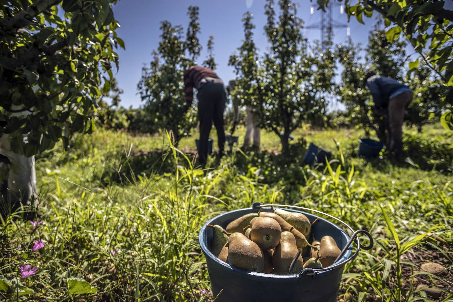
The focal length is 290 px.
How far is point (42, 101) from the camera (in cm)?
67.1
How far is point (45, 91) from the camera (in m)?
0.700
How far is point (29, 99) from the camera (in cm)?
65.5
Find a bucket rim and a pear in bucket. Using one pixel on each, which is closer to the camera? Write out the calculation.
Bucket rim: pixel (283, 276), depth: about 48.8 cm
Pear in bucket: pixel (286, 255), depth: about 56.3 cm
Compare the depths: 48.8 < 56.3
Closer: bucket rim
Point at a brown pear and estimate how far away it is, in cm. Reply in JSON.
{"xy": [289, 229], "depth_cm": 64.3}
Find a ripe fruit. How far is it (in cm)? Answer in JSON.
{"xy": [265, 232], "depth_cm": 57.0}
